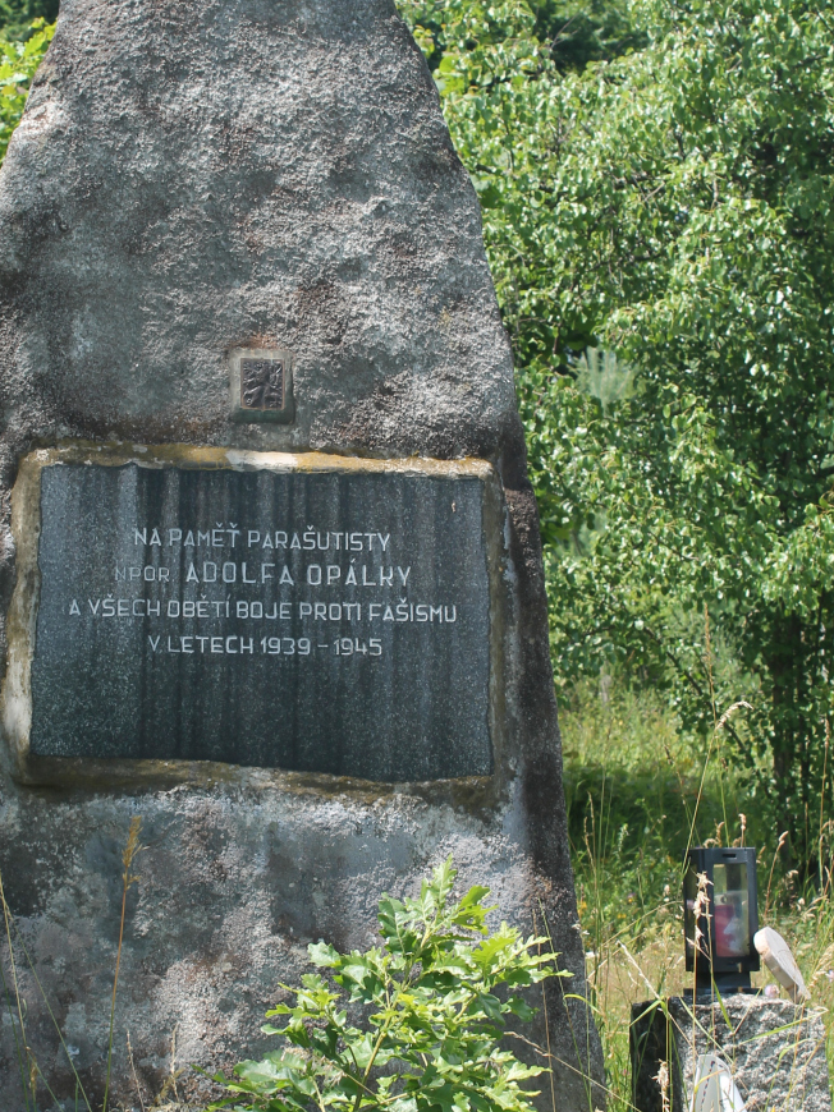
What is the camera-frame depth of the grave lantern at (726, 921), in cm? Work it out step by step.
Edges: (718, 846), (723, 995)
True size parallel to the image plane ≈ 31.9 cm
Size in the image = √((723 − 718)² + (995 − 846)²) = 149 px
Focal length ≈ 1360 px
Depth = focal length × true size / size in the image = 1360 × 31.9 / 149 = 291.2 cm
